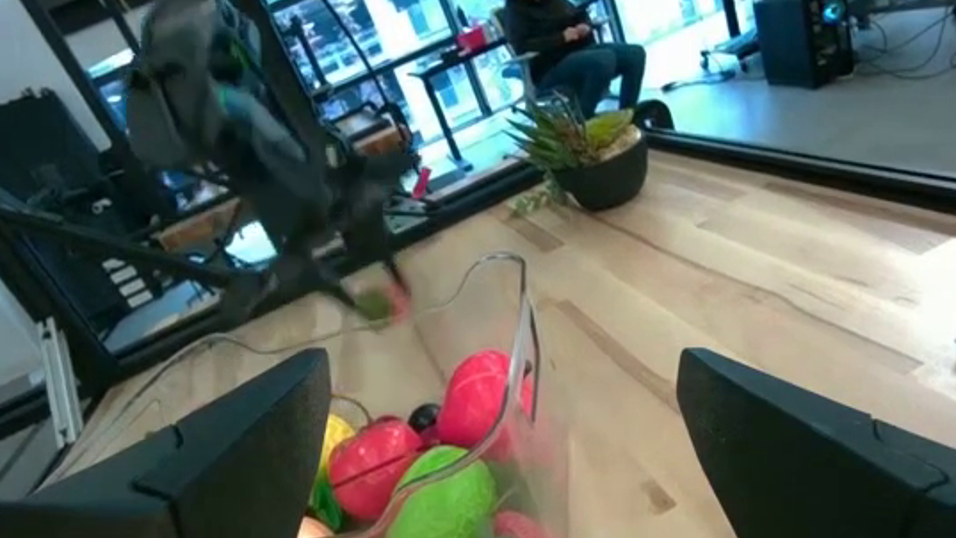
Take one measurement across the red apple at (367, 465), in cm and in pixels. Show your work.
Real span ~ 5.1 cm
Edge pixels: (343, 506), (396, 419)
Apparent span = sqrt((396 - 343)**2 + (506 - 419)**2) = 102 px
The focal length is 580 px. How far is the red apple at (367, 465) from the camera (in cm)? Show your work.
Distance from the camera = focal length * real span / apparent span = 580 * 5.1 / 102 = 29.0 cm
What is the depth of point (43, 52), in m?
3.517
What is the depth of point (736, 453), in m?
0.093
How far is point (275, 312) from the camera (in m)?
0.721
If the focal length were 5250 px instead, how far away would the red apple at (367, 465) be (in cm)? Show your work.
Distance from the camera = focal length * real span / apparent span = 5250 * 5.1 / 102 = 262.5 cm
